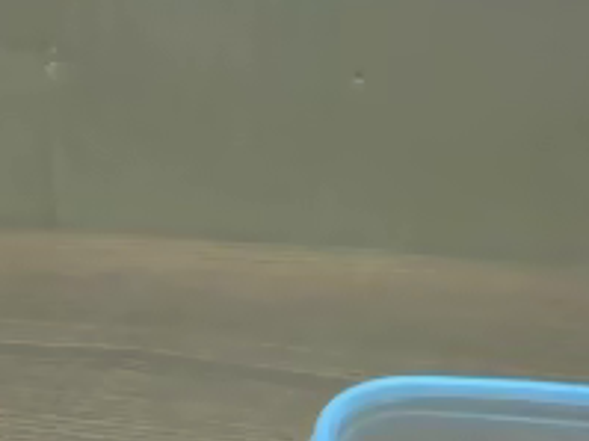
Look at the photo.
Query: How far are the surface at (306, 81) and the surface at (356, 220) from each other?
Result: 95 mm
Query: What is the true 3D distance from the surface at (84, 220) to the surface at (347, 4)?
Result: 219 mm
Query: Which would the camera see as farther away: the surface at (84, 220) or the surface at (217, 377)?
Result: The surface at (84, 220)
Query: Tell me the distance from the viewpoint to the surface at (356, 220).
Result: 625 mm
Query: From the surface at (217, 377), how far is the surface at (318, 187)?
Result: 179 mm
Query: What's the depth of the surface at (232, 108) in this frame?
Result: 601 mm
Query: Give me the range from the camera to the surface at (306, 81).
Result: 594 mm
